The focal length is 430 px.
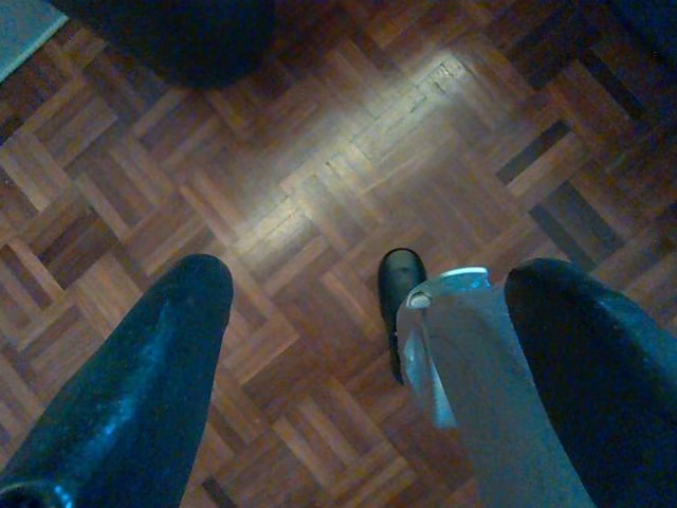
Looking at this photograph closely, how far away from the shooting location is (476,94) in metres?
0.63

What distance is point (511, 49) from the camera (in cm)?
62.5

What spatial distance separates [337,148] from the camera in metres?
0.64

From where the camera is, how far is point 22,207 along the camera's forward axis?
0.68 meters

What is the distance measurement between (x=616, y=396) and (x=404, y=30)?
2.230 ft

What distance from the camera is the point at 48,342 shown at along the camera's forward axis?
67.7 centimetres

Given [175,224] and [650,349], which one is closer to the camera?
[650,349]

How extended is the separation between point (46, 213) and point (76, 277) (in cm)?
11.7

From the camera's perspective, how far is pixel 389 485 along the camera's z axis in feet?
2.09

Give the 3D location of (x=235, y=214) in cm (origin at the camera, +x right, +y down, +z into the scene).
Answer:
(-15.9, -6.2, 65.6)

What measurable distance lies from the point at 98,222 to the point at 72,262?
0.257ft

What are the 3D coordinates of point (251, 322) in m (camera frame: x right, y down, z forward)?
(-0.134, 0.106, 0.654)

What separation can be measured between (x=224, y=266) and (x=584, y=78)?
0.71 meters

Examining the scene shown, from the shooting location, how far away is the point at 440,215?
0.63m

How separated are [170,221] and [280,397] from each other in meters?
0.32

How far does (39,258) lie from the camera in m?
0.68

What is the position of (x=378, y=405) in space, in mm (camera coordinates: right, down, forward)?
(61, 231, 639)

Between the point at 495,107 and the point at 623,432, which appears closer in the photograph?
the point at 623,432

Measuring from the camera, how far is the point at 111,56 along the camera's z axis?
66.9cm

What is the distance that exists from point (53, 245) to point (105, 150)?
0.572 ft

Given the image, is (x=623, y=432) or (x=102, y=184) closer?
(x=623, y=432)
